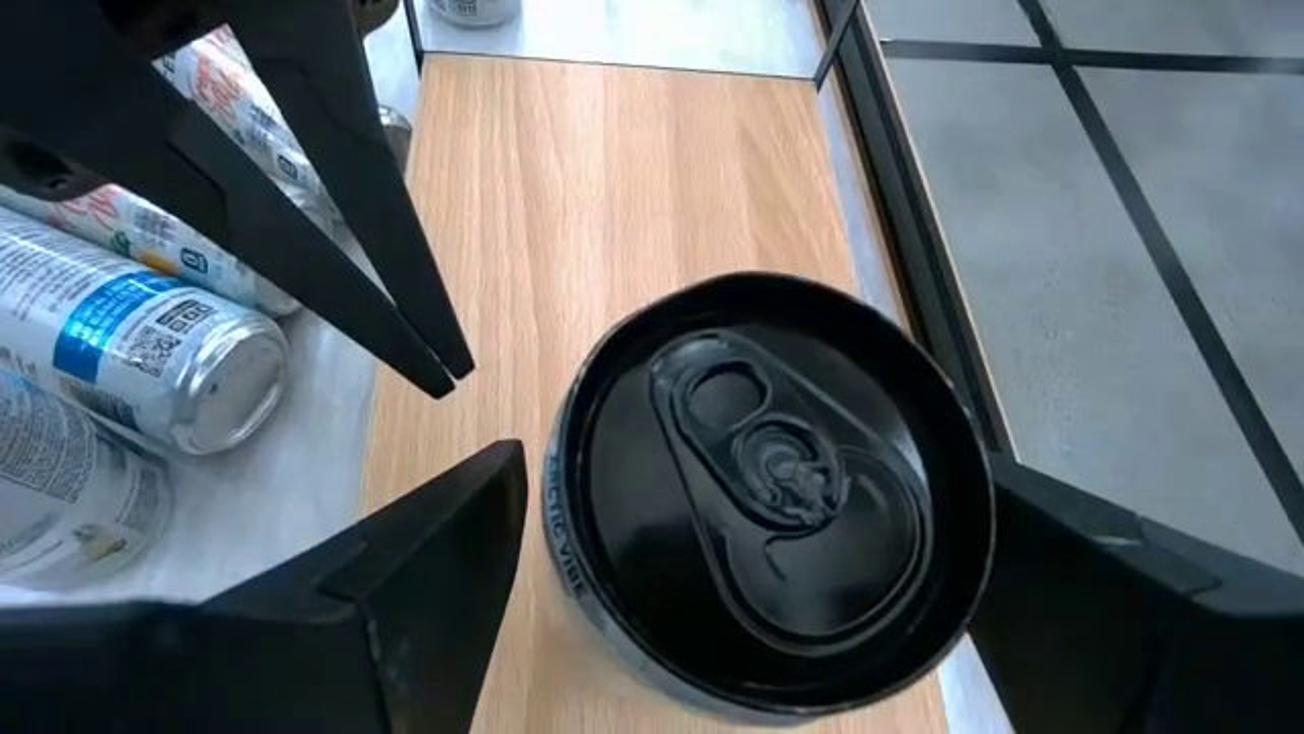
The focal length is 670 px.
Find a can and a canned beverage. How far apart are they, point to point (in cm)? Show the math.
Can: at (84, 482), depth ≈ 20.9 cm
Canned beverage: at (137, 345), depth ≈ 22.4 cm
Difference across the image ≈ 4.4 cm
Depth difference = 22.4 - 20.9 = 1.5 cm
Distance = sqrt(difference across the image^2 + depth difference^2) = sqrt(4.4^2 + 1.5^2) = 4.6 cm
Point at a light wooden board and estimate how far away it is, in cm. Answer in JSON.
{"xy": [614, 182], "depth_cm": 29.7}
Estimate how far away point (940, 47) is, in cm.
184.4
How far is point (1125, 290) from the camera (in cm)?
150.7
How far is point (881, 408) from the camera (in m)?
0.087
